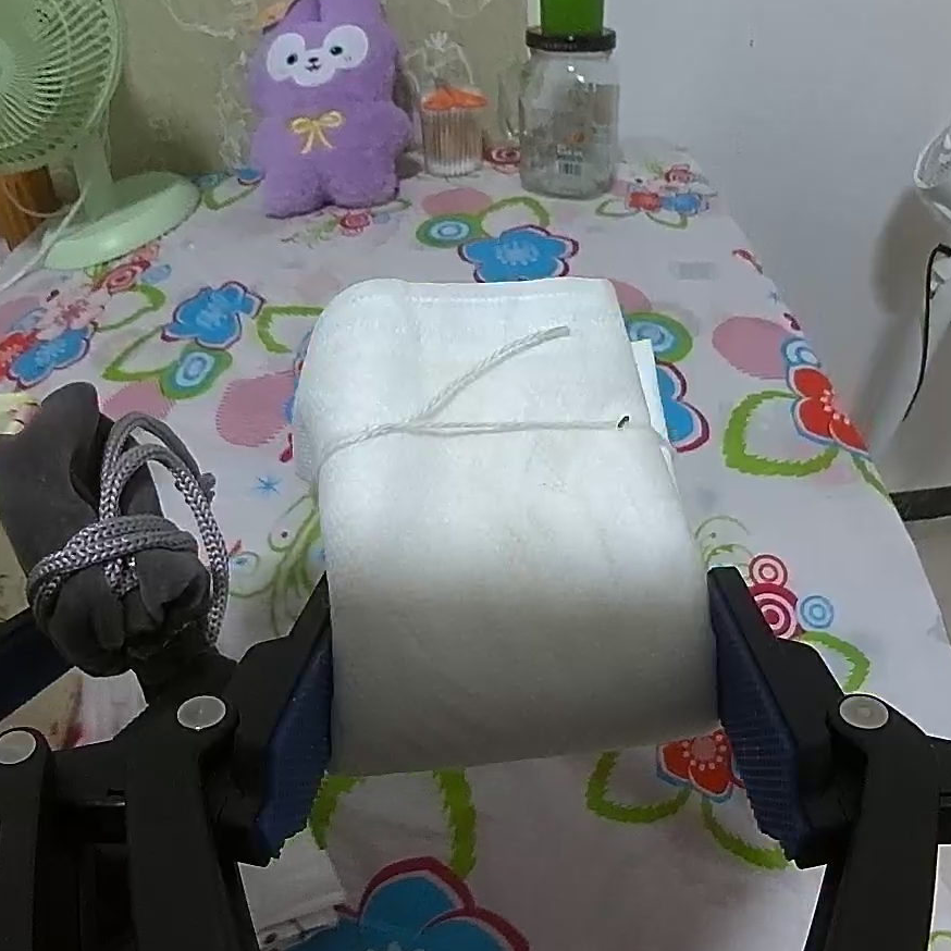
If someone assumed the small white cloth at [516, 580] was exactly as large as the purple plush toy at [329, 138], would they underestimate or overestimate the size of the small white cloth at [516, 580]?
A: overestimate
B: underestimate
A
False or true: the small white cloth at [516, 580] is not smaller than the purple plush toy at [329, 138] in real life?
A: true
B: false
B
